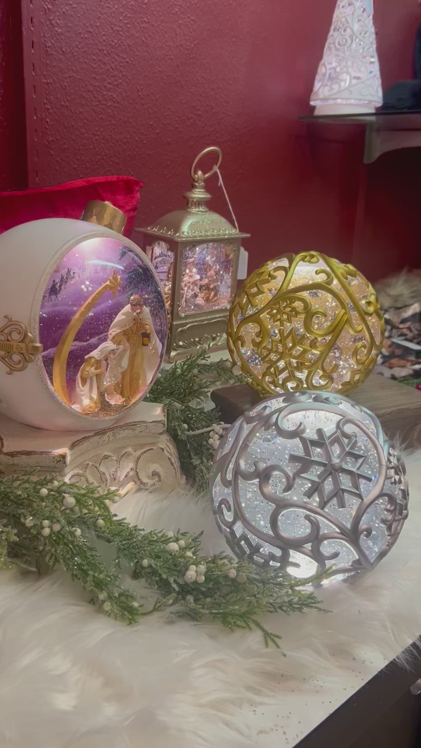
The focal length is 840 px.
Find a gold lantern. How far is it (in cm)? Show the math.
Position in the image: (195, 267)
Edge pixels: (193, 351), (205, 149)
Span in pixels = sqrt((205 - 193)**2 + (351 - 149)**2) = 202 px
Real span ~ 24.9 cm
Distance = focal length * real span / span in pixels = 840 * 24.9 / 202 = 103.5 cm
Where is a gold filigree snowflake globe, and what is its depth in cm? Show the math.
Position in the image: (306, 325)
Edge pixels: (228, 330), (383, 322)
Span in pixels = sqrt((383 - 228)**2 + (330 - 322)**2) = 155 px
Real span ~ 14.7 cm
Distance = focal length * real span / span in pixels = 840 * 14.7 / 155 = 79.7 cm
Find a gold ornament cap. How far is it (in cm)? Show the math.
Position in the image: (104, 215)
Edge pixels: (85, 208), (125, 224)
Span in pixels = sqrt((125 - 85)**2 + (224 - 208)**2) = 43 px
Real span ~ 3.7 cm
Distance = focal length * real span / span in pixels = 840 * 3.7 / 43 = 72.3 cm
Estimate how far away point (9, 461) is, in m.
0.699
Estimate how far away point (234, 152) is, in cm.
125.0
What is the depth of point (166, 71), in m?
1.113
